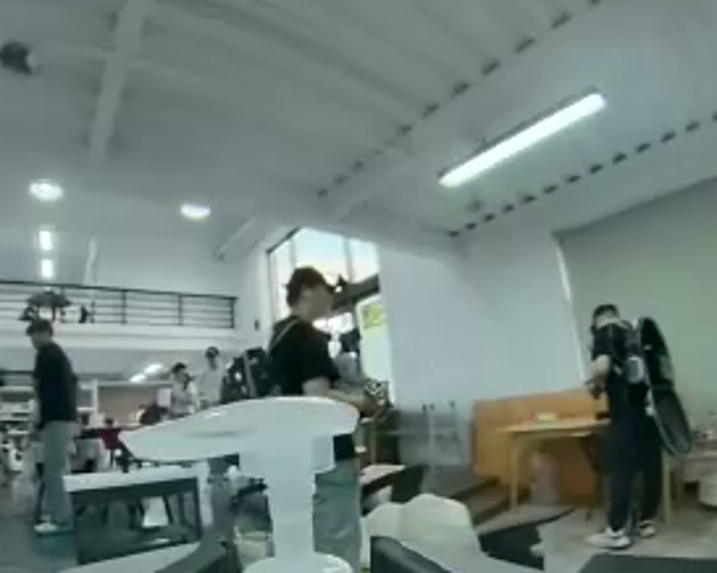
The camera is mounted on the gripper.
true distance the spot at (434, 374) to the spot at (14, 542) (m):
4.46
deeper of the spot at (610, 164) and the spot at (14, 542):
spot at (610, 164)
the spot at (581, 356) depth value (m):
3.72
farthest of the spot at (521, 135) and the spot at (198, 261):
spot at (198, 261)
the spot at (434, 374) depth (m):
4.80
